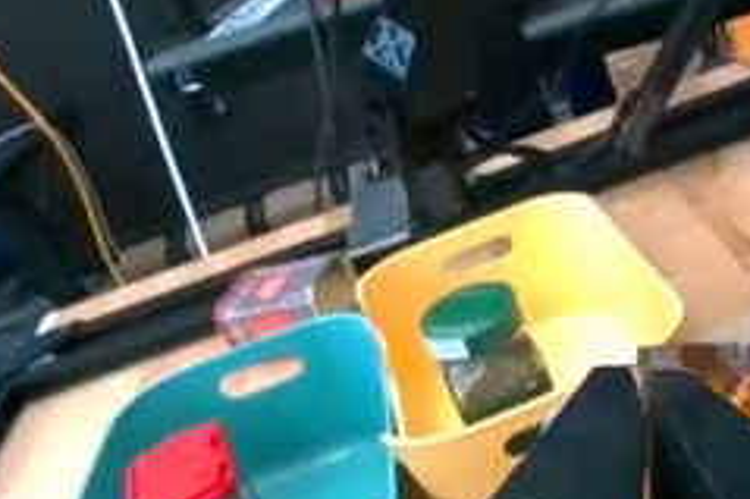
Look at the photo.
Sweeping upward from the bottom border of the picture, would the green-lidded jar be reached after the red lid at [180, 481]?
=> yes
Explaining to a person looking back at the camera: is the red lid on their left or right relative to the green-lidded jar?
=> right
Which half of the picture would contain the red lid, right or left, after a flip that keeps the left and right edges where they are?
=> left
